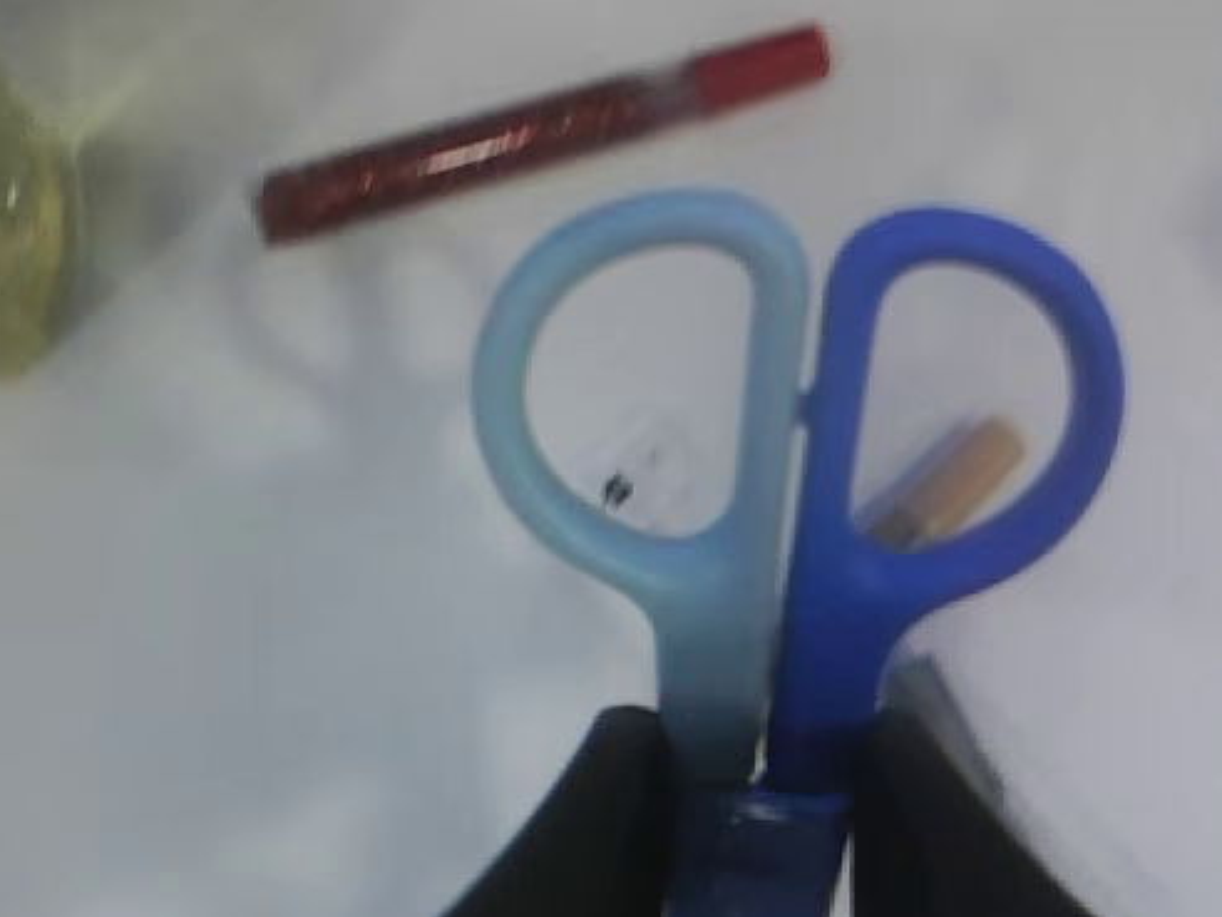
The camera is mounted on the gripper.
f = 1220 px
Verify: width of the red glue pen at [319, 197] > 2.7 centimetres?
nope
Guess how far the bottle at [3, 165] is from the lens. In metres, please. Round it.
roughly 0.22 metres
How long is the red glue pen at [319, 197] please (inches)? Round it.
roughly 5 inches
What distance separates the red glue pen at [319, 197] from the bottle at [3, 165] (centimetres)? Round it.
roughly 6 centimetres
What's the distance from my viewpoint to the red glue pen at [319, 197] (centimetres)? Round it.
roughly 26 centimetres
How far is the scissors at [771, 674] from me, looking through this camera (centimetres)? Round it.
roughly 11 centimetres
